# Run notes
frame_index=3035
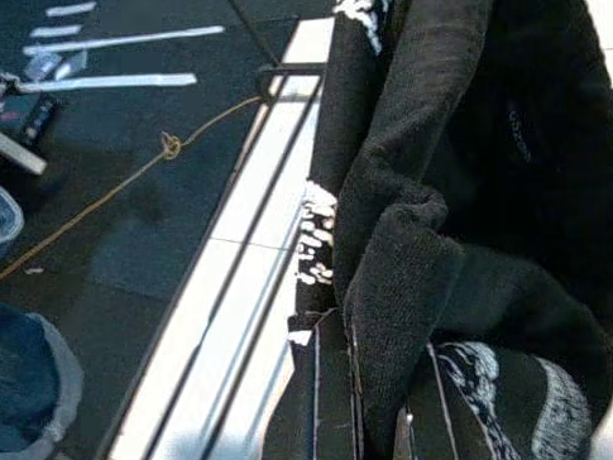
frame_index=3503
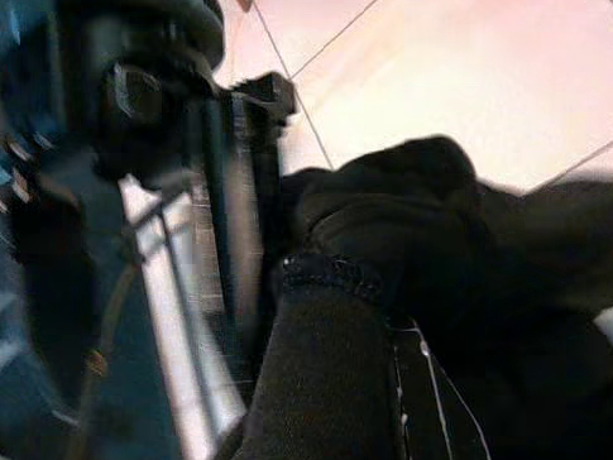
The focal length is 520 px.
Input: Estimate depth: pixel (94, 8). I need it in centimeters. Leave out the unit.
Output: 13.9
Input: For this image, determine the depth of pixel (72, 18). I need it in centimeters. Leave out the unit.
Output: 13.7
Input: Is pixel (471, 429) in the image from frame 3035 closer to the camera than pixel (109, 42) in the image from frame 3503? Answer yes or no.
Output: yes
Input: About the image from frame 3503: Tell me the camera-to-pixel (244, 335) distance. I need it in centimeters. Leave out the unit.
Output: 10.9
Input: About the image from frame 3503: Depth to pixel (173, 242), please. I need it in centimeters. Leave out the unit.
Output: 120.7
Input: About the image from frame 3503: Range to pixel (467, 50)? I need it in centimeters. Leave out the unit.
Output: 92.9
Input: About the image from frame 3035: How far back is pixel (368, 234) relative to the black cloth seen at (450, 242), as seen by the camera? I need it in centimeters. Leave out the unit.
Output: 2.0
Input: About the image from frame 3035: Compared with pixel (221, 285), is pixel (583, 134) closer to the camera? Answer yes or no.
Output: yes
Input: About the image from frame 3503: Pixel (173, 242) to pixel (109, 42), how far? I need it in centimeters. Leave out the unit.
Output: 110.1
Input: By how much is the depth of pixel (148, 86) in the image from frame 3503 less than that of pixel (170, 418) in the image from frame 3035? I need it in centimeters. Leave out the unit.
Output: 89.4
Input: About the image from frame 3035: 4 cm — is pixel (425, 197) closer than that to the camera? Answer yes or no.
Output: no
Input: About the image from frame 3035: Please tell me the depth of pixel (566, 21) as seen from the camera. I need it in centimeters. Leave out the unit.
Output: 20.1
